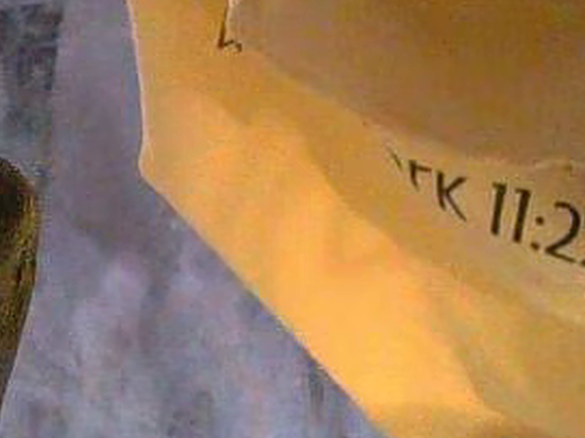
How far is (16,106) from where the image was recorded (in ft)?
3.505

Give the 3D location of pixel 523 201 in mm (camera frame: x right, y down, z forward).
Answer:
(74, -6, 286)

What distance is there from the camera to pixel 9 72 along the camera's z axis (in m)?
1.102

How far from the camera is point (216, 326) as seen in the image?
34.53 inches

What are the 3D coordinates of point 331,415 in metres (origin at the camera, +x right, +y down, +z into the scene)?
(0.035, 0.178, 0.815)

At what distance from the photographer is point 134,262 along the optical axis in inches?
36.51

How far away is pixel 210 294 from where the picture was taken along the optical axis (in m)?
0.897

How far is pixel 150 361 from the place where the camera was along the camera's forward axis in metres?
0.866

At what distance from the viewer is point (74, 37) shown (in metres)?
1.122

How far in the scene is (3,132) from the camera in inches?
41.28

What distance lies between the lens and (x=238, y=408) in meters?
0.830
